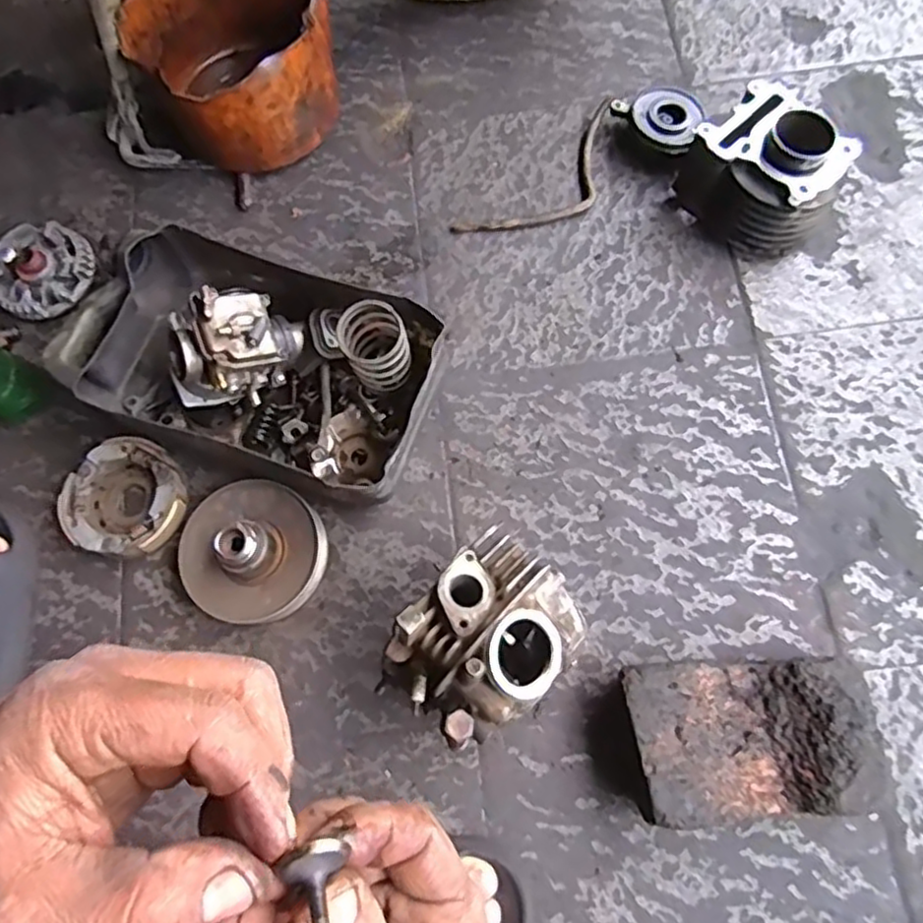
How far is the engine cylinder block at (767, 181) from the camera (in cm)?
61.1
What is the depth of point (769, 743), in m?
0.466
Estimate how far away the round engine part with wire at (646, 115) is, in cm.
65.5
